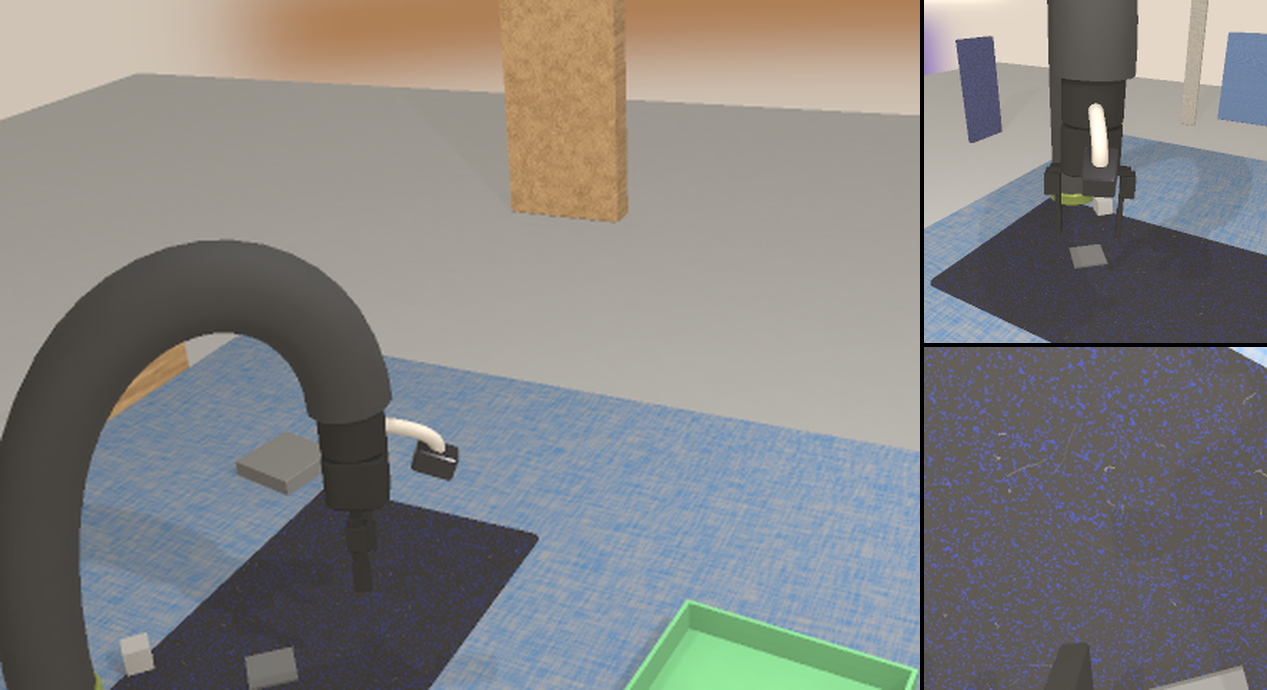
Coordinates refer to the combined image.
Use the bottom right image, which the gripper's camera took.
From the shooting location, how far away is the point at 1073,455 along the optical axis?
213mm

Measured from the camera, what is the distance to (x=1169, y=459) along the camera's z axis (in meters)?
0.208

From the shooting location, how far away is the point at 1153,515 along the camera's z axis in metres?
0.217

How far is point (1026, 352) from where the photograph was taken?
202 mm

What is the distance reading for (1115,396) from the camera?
0.666 feet

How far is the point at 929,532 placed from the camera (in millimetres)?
231
